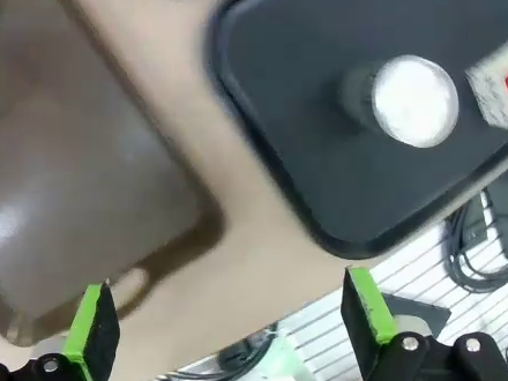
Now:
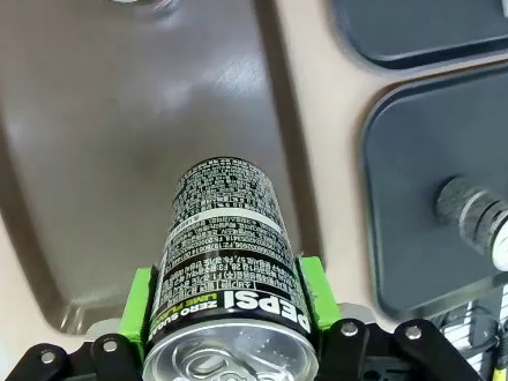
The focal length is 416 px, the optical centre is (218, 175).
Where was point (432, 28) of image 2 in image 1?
out of view
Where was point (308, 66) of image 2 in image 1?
[129, 17]
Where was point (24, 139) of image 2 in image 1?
out of view
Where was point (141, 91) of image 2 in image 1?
out of view
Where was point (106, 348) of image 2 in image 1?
on the gripper
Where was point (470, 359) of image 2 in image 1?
out of view
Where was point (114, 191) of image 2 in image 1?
[9, 202]
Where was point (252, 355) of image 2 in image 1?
out of view
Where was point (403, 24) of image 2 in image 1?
out of view
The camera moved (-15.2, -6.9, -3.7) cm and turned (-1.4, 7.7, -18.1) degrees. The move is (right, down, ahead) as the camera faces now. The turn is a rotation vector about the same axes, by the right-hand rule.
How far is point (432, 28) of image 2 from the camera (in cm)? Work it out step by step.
Match in image 1: out of view, so can't triangulate
Estimated depth ~ 34.5 cm
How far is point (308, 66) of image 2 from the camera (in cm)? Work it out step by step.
Match in image 1: (129, 17)
Lens distortion: too large to triangulate
Estimated depth ~ 35.4 cm
